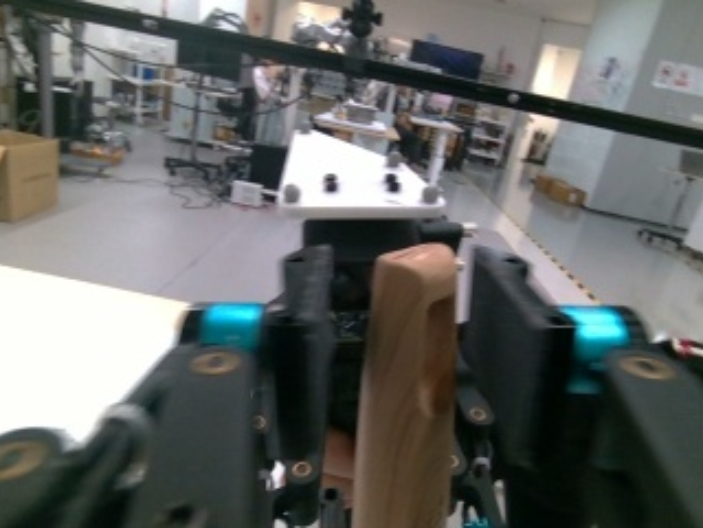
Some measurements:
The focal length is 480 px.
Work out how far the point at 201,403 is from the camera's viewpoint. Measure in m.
Roughly 0.06 metres.
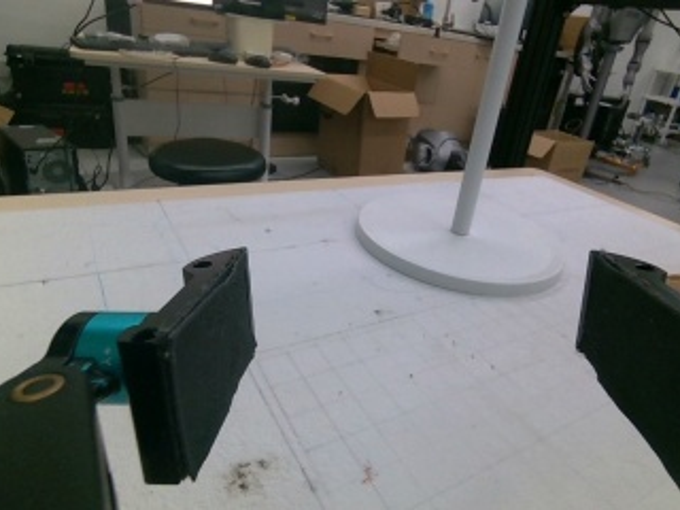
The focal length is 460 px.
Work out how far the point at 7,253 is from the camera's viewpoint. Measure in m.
Roughly 0.36 metres.
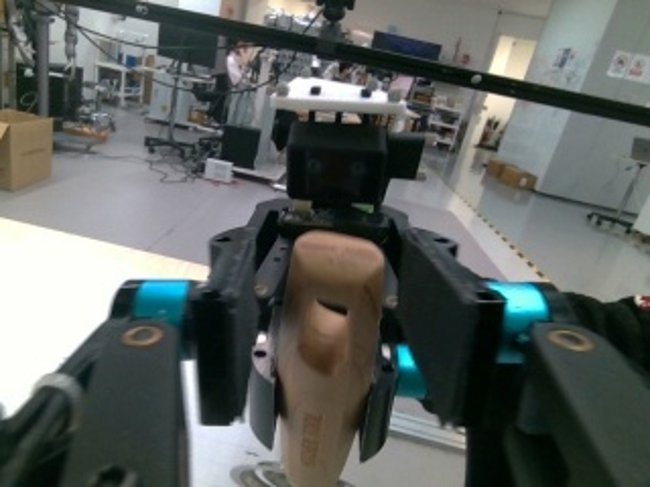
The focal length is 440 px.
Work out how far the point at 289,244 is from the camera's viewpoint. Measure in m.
Roughly 0.19 metres.
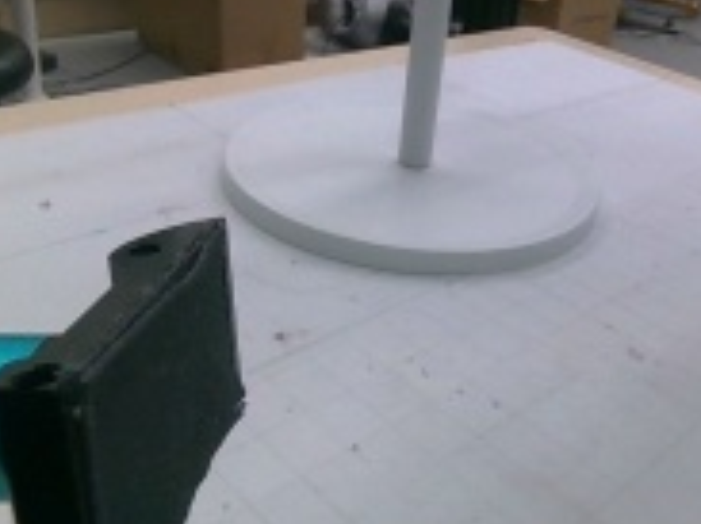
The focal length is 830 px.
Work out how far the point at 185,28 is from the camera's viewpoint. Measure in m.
Roughly 2.47 metres.
